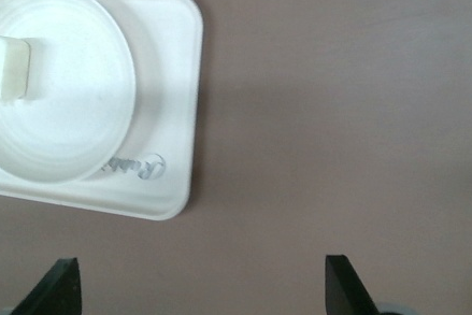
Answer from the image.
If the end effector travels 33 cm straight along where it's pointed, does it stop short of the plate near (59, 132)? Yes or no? no
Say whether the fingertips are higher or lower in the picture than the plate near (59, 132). lower
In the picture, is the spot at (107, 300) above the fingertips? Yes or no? no
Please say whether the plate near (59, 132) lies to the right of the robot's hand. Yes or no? no
